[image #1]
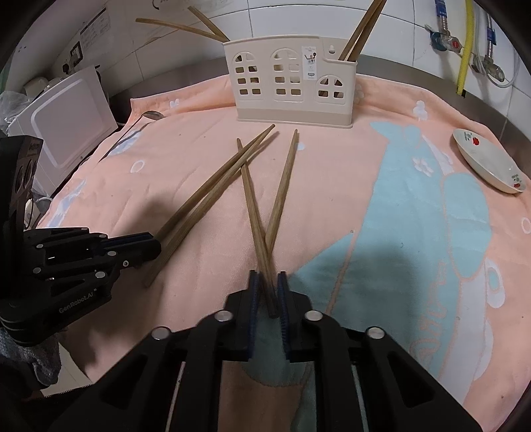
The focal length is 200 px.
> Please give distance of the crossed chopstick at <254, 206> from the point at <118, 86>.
Around 0.649 m.
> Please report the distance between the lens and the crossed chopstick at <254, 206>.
Around 0.177 m.
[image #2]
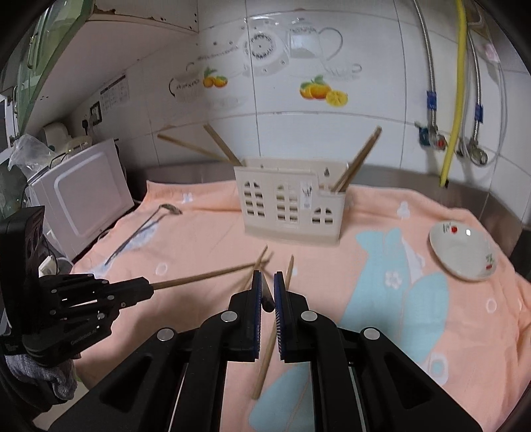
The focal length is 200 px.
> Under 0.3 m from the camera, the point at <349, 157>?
No.
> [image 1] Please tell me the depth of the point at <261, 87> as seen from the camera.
Around 0.255 m.
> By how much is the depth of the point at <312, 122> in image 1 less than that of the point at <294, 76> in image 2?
0.057 m.
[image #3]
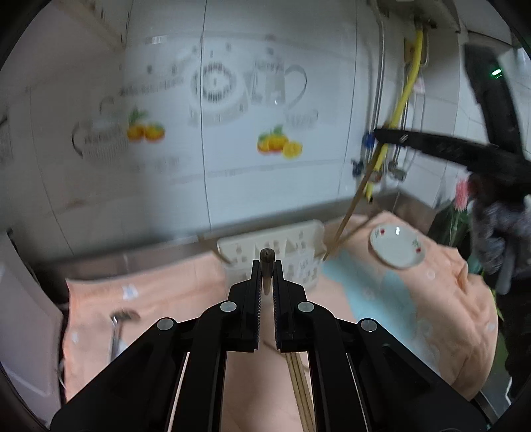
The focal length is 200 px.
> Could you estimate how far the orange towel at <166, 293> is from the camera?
Around 0.359 m.
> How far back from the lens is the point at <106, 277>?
Around 0.317 m.
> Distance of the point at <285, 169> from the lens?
Around 0.411 m.
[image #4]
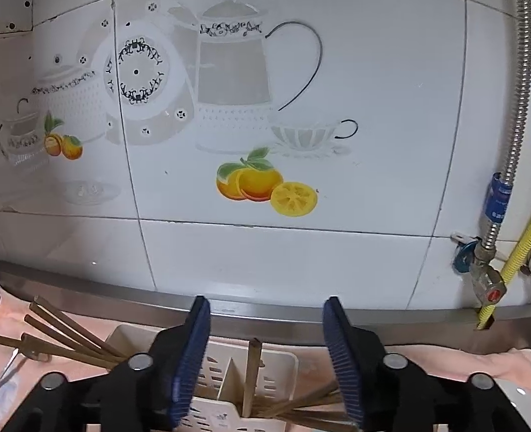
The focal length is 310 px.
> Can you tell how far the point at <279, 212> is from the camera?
Around 0.309 m.
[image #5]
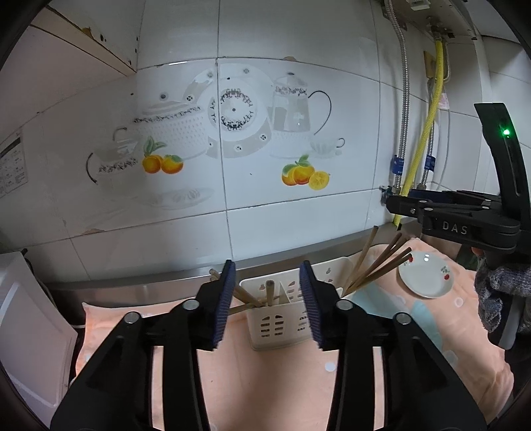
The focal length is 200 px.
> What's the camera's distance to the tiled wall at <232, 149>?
Around 0.302 m.
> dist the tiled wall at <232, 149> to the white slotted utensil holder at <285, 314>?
Around 0.260 m.
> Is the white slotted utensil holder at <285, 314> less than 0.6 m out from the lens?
Yes.
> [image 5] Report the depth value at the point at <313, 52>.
Around 0.263 m.
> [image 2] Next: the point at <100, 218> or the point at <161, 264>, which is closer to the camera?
The point at <161, 264>.
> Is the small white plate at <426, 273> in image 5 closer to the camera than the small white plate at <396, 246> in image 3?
Yes.
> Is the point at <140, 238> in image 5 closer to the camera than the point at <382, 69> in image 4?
No.
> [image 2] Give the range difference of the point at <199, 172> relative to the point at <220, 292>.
Around 0.203 m.
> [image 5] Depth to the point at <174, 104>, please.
Around 0.243 m.
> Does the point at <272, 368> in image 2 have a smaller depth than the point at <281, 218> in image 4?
Yes.
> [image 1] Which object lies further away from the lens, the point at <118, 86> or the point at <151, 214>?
The point at <118, 86>.
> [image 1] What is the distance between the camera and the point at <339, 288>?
Around 0.126 m.
